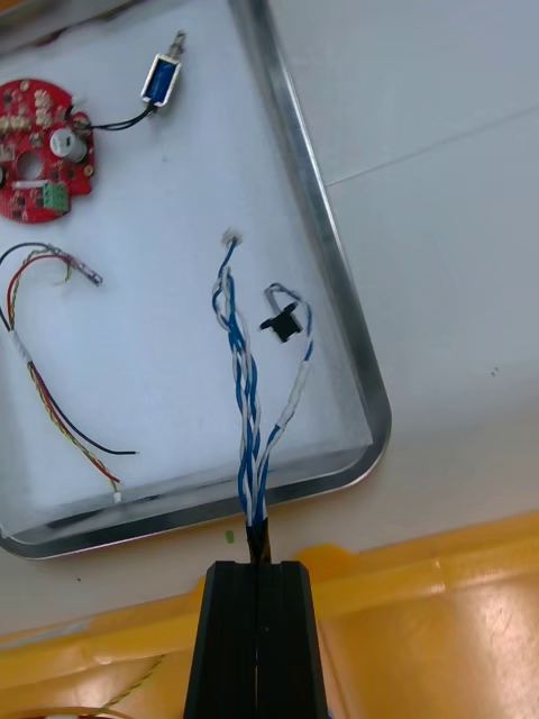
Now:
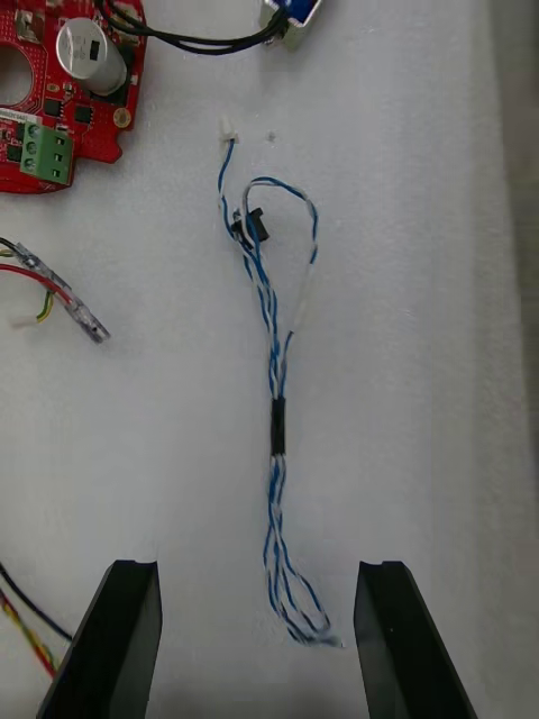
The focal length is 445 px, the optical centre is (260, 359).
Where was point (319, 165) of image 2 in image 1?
[190, 168]
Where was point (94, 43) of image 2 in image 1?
[68, 138]
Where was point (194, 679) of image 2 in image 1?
[183, 459]
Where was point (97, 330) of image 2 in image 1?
[95, 277]
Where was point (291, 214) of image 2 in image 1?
[181, 195]
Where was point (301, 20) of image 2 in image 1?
[162, 102]
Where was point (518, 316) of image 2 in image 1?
[305, 215]
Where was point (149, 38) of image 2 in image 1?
[94, 130]
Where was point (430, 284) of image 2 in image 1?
[258, 212]
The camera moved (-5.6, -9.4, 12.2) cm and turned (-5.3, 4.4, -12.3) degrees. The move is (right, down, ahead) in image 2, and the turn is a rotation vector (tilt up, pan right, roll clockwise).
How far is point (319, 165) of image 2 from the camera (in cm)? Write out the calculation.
Same point in image 1: (190, 168)
Lens distortion: small
Without the rotation = (190, 168) rotated by (5.3, -4.4, 12.3) degrees = (200, 100)
Disparity in x = 200 - 319 = -119 px
Pixels from centre = 200 - 260 = -60 px
Depth = (focal length · move right - pixels from centre · move ahead) / disparity = (445 · (-5.6) - (-60) · 12.2) / (-119) = (-2492 - (-732)) / (-119) = -1760 / (-119) = 14.8 cm
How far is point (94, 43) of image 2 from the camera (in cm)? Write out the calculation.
Same point in image 1: (68, 138)
Lens distortion: small
Without the rotation = (68, 138) rotated by (5.3, -4.4, 12.3) degrees = (75, 31)
Disparity in x = 75 - 94 = -19 px
Pixels from centre = 75 - 260 = -185 px
Depth = (focal length · move right - pixels from centre · move ahead) / disparity = (445 · (-5.6) - (-185) · 12.2) / (-19) = (-2492 - (-2257)) / (-19) = -235 / (-19) = 12.4 cm
